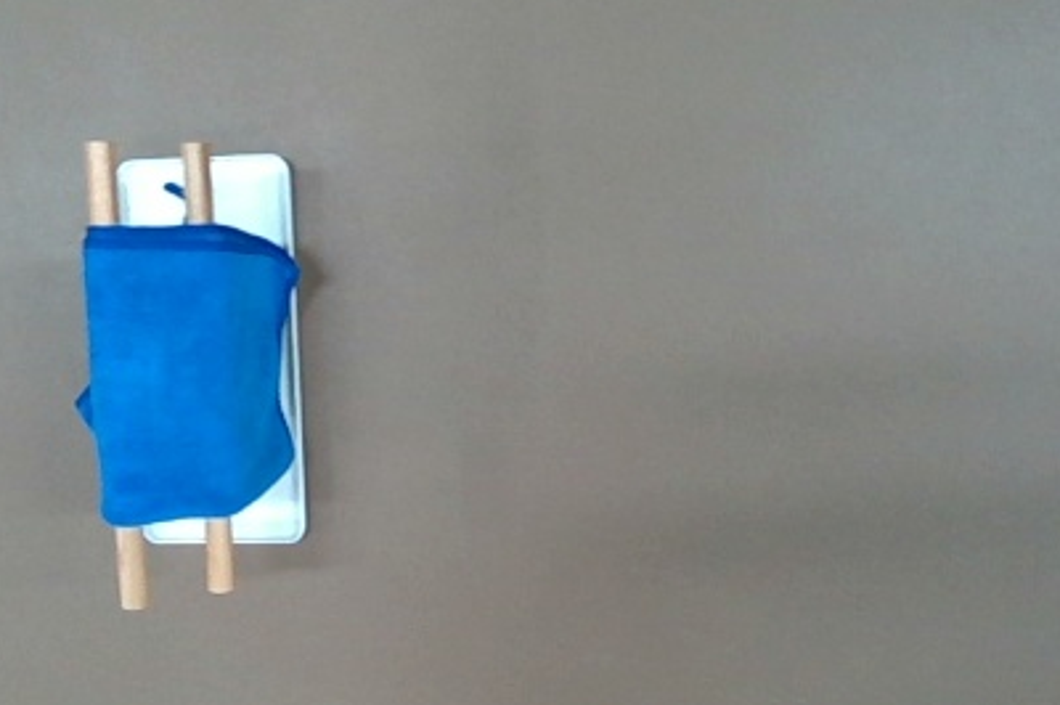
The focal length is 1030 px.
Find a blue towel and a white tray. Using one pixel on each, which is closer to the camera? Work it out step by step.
Blue towel: at (189, 300), depth ~ 52.2 cm
White tray: at (247, 184), depth ~ 61.7 cm
Depths: 52.2 < 61.7
Answer: blue towel
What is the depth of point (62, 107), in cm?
62.7
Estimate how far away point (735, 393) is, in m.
0.626
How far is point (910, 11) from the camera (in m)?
0.581
